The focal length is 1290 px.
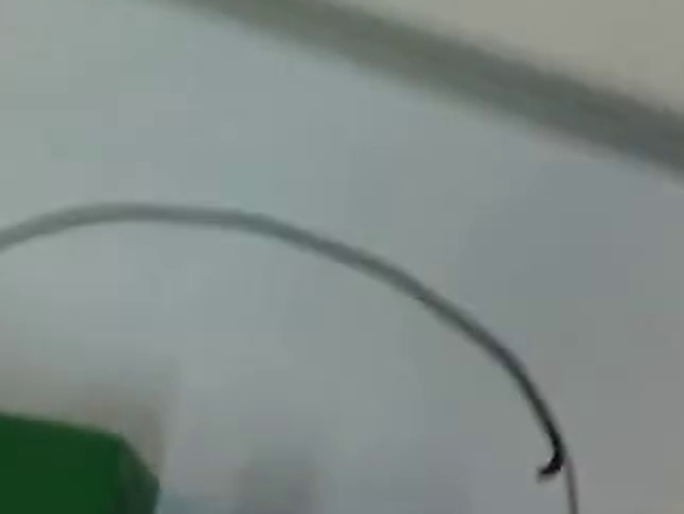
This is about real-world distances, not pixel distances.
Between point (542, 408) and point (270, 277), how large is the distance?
6.9 cm

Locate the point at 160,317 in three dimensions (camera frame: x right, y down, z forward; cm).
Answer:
(-4.3, 1.4, 30.4)

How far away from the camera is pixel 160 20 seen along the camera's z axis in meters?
0.329

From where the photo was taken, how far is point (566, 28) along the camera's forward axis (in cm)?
33.0

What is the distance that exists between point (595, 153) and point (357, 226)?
59mm

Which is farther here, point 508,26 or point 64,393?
point 508,26

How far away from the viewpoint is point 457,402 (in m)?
0.298

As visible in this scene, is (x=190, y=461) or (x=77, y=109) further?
(x=77, y=109)

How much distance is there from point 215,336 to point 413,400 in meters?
0.048

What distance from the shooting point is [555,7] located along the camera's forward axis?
33.2 centimetres

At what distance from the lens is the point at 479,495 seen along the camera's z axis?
29.1 cm

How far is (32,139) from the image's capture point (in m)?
0.318

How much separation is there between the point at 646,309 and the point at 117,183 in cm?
12.8

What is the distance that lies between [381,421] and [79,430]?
0.258ft

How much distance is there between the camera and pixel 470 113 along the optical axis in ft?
1.053

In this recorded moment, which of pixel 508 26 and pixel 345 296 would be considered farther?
pixel 508 26

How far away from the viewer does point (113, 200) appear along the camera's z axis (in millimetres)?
313

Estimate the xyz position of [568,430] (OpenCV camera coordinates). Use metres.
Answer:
(0.050, 0.039, 0.296)

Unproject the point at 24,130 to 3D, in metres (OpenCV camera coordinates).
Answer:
(-0.079, -0.032, 0.319)

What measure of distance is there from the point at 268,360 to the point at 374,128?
64 millimetres

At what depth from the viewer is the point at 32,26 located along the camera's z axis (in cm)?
32.8
